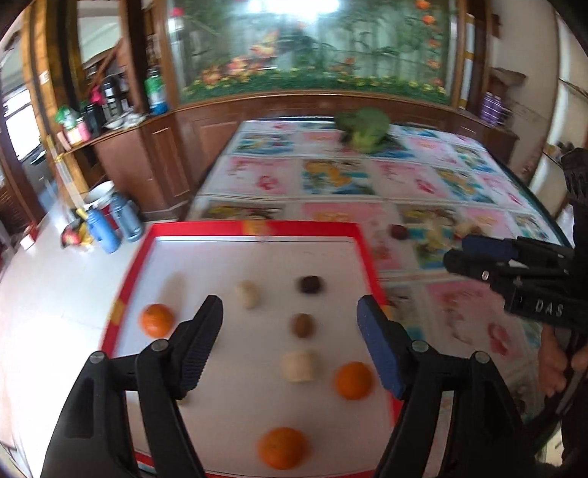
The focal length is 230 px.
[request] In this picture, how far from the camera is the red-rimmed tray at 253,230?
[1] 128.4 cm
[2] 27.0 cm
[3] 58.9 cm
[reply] [2] 27.0 cm
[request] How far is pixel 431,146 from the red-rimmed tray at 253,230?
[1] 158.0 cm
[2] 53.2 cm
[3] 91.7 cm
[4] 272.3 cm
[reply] [2] 53.2 cm
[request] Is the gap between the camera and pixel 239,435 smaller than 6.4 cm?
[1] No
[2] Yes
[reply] [1] No
